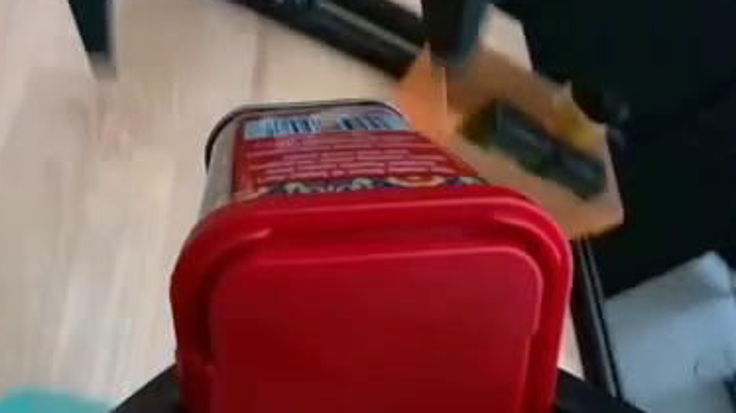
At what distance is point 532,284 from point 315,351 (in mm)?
27

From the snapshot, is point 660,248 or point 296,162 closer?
point 296,162

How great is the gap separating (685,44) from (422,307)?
137.6cm

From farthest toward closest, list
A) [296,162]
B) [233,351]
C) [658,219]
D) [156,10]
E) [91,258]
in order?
[658,219]
[156,10]
[91,258]
[296,162]
[233,351]

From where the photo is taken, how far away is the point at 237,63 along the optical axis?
460 mm

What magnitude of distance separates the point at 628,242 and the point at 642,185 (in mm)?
253

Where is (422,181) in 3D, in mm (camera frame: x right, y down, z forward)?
(7, -3, 84)

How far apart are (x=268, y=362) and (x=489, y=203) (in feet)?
0.10

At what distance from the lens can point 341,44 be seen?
53.0 cm

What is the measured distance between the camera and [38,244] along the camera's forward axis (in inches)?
12.08

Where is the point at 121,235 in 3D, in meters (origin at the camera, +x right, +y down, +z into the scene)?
(-0.135, 0.015, 0.337)

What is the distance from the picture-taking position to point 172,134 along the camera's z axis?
39.3cm

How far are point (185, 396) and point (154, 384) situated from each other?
1.3 centimetres

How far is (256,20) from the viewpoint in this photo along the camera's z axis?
1.626ft

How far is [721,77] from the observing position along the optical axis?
1.34 metres

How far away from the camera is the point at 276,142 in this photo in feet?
0.36

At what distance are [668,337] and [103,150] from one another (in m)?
2.33

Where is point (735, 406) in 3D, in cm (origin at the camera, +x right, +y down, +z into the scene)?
(128.9, 71.1, 234.6)

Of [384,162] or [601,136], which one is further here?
[601,136]

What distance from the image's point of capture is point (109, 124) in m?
0.37

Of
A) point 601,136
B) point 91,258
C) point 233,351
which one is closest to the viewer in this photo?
point 233,351

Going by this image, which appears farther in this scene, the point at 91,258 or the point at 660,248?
the point at 660,248

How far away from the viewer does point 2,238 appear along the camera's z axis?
297 millimetres
